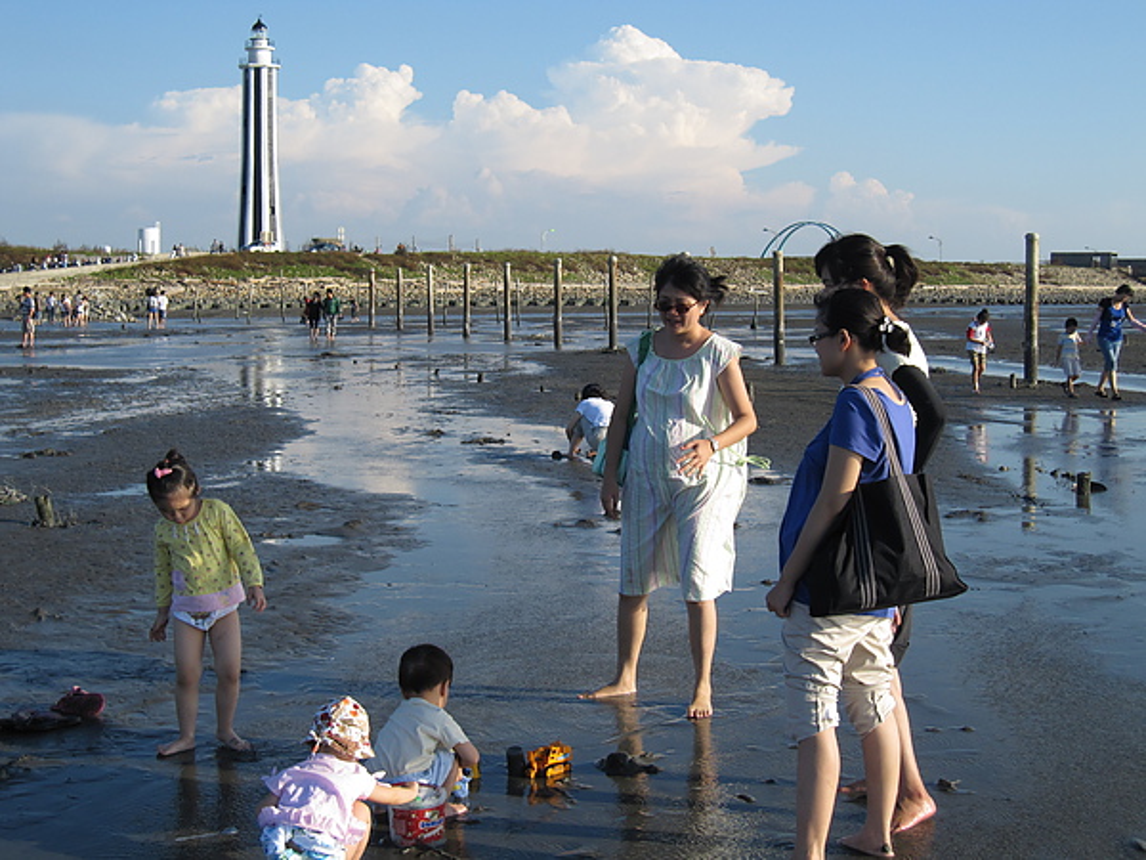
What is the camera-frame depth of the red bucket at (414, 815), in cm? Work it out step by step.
Edge pixels: (418, 784), (418, 847)
Real size across the line of sight ≈ 21.3 cm
Size in the image = 847 - 784 = 63 px
Focal length ≈ 1370 px
Depth = focal length · real size / size in the image = 1370 · 21.3 / 63 = 463.2 cm
